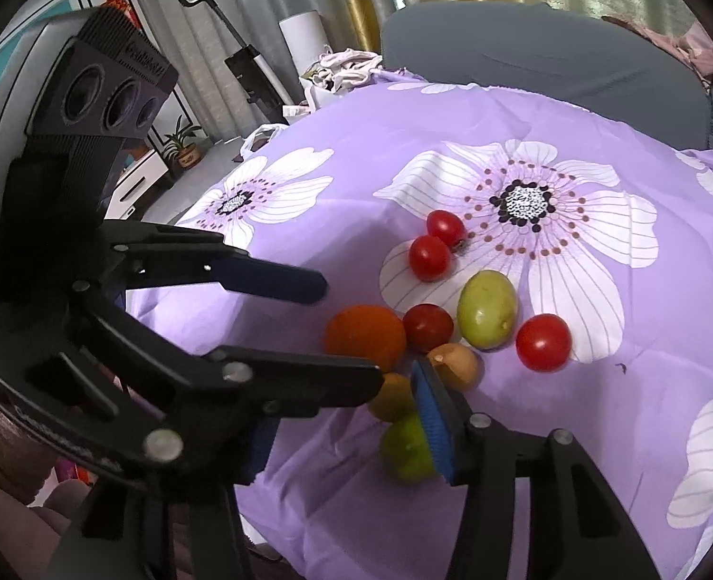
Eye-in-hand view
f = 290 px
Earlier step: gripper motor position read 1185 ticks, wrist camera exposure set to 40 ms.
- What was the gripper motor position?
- 1185 ticks
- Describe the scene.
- A black robotic gripper reaches over a purple cloth printed with large white flowers. Several small fruits in red, orange, green and brownish tones lie on the cloth. Behind it are a grey rounded backrest, curtains and some household items.
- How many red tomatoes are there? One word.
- Four
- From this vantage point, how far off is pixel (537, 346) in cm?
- It's about 12.3 cm away.
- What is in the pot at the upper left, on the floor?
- A small green plant
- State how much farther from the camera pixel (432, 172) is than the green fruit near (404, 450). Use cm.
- Pixel (432, 172) is farther by 12.3 cm.
